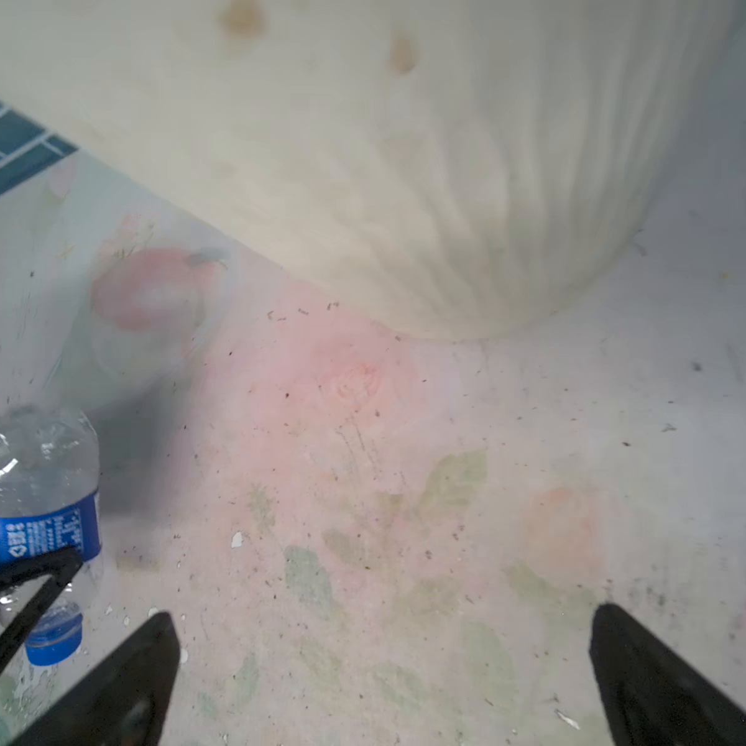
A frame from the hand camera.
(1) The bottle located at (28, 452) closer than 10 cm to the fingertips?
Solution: nope
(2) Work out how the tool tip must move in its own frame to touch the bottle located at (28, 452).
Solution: left: 19.5 cm, down: 4.6 cm and forward: 12.9 cm
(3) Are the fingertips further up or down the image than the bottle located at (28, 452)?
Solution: down
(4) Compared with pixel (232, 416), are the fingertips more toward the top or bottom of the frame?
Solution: bottom
